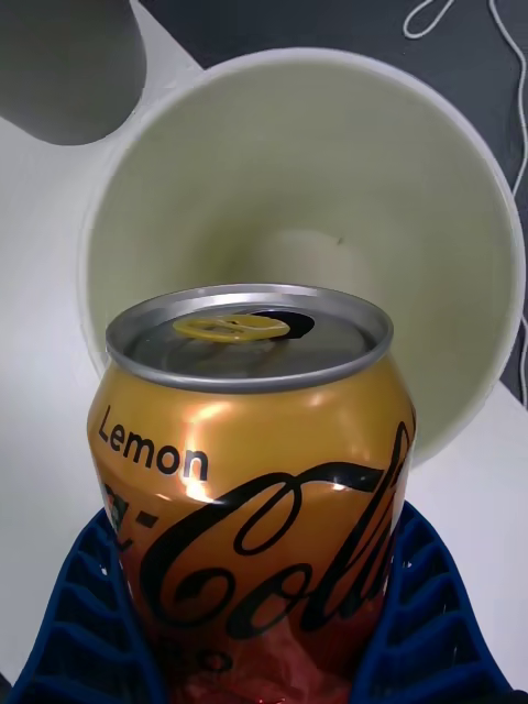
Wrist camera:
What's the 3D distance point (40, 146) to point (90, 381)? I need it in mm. 256 millimetres
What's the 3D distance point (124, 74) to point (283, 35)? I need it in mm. 911 millimetres
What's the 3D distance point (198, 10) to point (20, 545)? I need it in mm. 1256 millimetres
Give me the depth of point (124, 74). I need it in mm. 396 millimetres
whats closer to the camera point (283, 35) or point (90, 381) point (90, 381)
